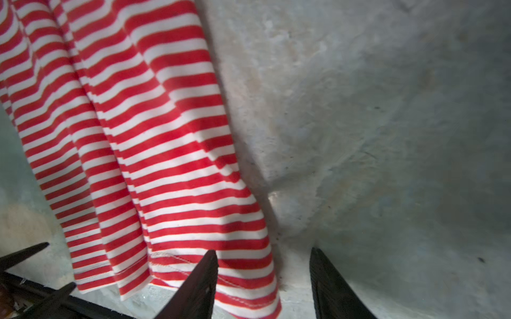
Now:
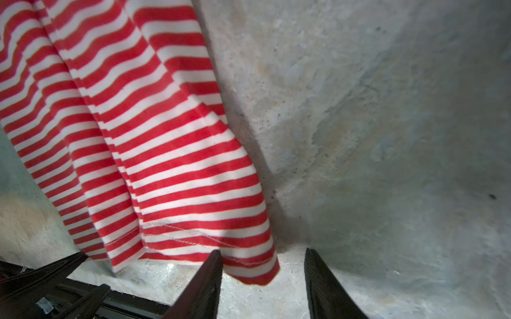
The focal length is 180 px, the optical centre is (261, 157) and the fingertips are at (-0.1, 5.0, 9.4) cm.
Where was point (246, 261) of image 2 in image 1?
[250, 303]
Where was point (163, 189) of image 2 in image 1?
[173, 222]
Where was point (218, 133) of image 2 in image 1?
[230, 181]
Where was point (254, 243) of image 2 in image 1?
[259, 285]
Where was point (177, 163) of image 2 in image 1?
[190, 200]
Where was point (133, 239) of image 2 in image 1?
[141, 268]
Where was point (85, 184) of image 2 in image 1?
[100, 215]
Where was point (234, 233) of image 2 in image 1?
[240, 273]
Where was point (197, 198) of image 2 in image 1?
[206, 234]
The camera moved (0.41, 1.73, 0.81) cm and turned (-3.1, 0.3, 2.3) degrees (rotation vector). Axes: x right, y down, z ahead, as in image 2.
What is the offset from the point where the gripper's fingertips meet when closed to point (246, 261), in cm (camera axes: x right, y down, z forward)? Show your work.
In image 1: (250, 303)
Lens distortion: small, but non-square pixels can throw off triangulation
Depth: about 9.1 cm
Right of the camera: about -0.8 cm
Down from the camera: about 5.0 cm
From the fingertips = (right, down, depth) - fingertips = (-0.8, 5.0, 9.1) - (-0.1, 5.0, 9.4) = (-0.7, 0.0, -0.3) cm
Would closing now pinch that exact spot? yes
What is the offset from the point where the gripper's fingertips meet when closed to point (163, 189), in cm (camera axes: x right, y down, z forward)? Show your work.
In image 1: (173, 222)
Lens distortion: small
Corrected for the turn = (173, 222) rotated by (3.1, -0.3, -2.3) degrees = (176, 215)
Disparity in y = 215 - 189 = 26 px
Pixels from centre = 215 - 157 = 58 px
Depth = (focal length * move down - pixels from centre * move ahead) / disparity = (180 * 1.73 - 58 * 0.81) / 26 = (311.4 - 46.98) / 26 = 264.42 / 26 = 10.2 cm
Right of the camera = (x - centre x) * depth / focal length = (163 - 261) * 10.2 / 180 = -5.6 cm
Down from the camera = (y - centre y) * depth / focal length = (189 - 157) * 10.2 / 180 = 1.8 cm
From the fingertips = (right, down, depth) - fingertips = (-5.6, 1.8, 10.2) - (-0.1, 5.0, 9.4) = (-5.5, -3.2, 0.8) cm
Would closing now pinch that exact spot? no
